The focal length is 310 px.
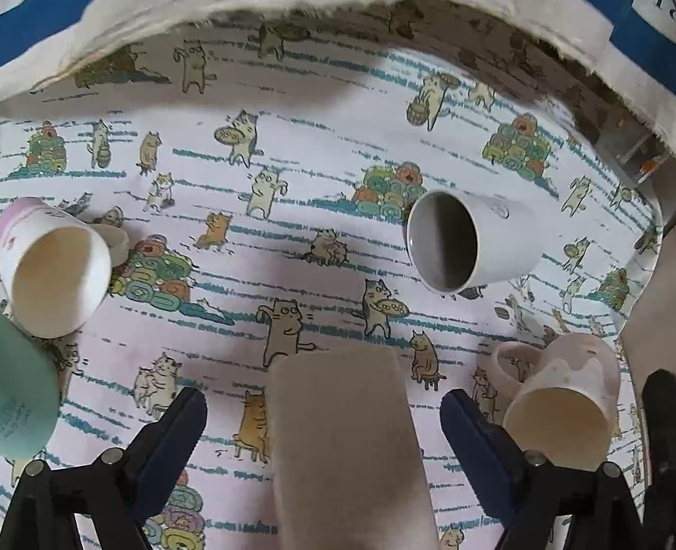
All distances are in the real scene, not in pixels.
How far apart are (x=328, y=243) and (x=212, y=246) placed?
95mm

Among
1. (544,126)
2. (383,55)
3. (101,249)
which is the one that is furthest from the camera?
(544,126)

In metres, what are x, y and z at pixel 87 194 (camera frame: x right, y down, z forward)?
(-0.252, -0.090, 0.236)

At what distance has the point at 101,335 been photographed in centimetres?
16.5

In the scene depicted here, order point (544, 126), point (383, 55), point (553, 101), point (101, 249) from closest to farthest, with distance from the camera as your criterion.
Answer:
1. point (101, 249)
2. point (383, 55)
3. point (544, 126)
4. point (553, 101)

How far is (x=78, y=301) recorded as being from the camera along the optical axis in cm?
16.8

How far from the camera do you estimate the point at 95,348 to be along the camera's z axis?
0.159 metres

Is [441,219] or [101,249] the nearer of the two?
[101,249]

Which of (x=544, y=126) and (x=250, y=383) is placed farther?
(x=544, y=126)

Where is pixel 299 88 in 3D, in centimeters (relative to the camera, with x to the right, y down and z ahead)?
(-2.9, -15.4, 22.2)

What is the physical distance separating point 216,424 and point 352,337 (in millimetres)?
108

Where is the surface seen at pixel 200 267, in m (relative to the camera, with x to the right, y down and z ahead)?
(-0.103, -0.007, 0.218)

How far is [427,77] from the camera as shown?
8.21 inches

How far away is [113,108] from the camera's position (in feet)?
0.696

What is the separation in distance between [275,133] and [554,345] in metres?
0.291

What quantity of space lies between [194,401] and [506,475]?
0.101 meters

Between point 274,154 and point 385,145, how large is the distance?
99 mm

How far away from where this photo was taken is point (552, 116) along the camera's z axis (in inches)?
9.59

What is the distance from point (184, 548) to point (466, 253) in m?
0.315

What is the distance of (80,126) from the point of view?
0.707 ft

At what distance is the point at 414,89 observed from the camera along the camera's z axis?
0.218m

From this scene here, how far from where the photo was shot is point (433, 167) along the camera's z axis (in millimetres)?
272

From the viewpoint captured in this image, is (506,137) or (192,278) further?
(506,137)
